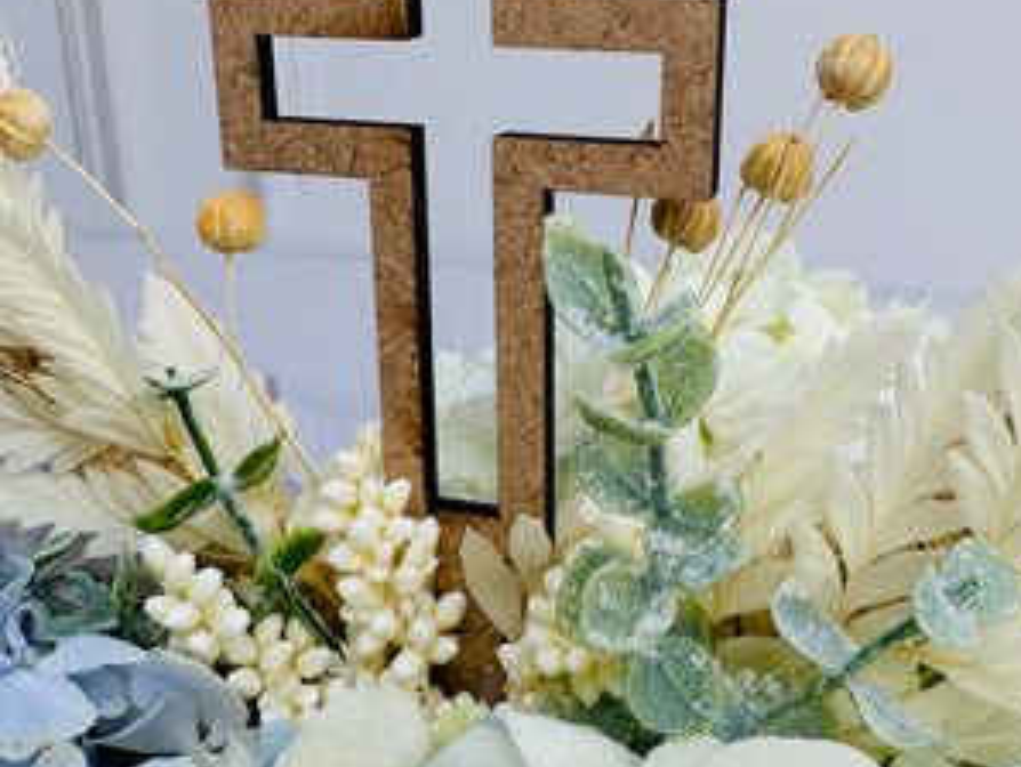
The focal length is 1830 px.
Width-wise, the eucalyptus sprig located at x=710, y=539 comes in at 5 centimetres.
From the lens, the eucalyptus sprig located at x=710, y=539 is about 22 centimetres away.
